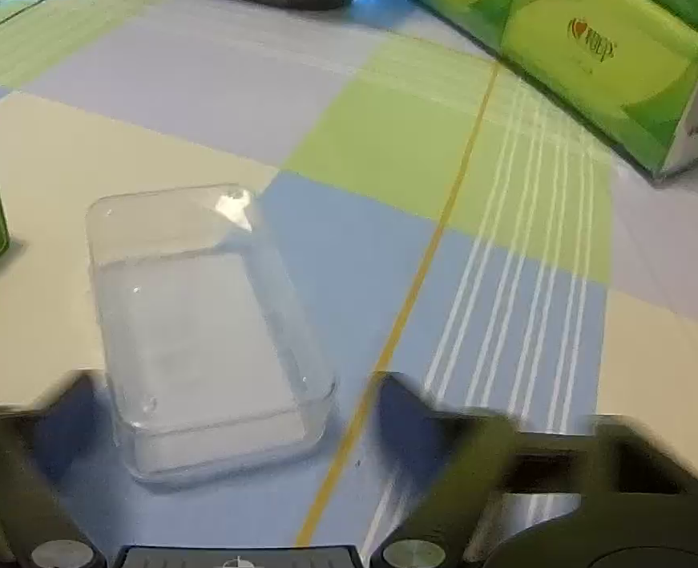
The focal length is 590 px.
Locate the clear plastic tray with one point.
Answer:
(203, 325)

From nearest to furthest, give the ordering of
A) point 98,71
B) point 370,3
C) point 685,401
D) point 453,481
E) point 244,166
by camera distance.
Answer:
point 453,481, point 685,401, point 244,166, point 98,71, point 370,3

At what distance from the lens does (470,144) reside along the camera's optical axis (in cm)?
28.1

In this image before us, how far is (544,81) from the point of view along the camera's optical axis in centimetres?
32.9

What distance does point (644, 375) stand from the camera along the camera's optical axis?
20.2 centimetres

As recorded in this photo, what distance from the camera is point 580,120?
32.3 cm

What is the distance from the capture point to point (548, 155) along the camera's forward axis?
289 mm

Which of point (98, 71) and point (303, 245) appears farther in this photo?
point (98, 71)

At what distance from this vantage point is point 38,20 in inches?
12.01

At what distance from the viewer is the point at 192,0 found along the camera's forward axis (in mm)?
350

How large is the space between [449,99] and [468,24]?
0.297 ft

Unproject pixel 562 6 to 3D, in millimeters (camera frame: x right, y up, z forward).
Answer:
(126, 150, 299)

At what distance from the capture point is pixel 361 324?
0.195 meters

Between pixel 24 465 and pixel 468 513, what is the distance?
0.195 ft

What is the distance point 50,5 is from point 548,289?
0.335m

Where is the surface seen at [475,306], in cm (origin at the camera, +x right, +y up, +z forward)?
(4.5, -0.8, 21.0)

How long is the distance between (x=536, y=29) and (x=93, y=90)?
0.817 feet

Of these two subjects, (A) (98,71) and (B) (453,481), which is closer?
(B) (453,481)
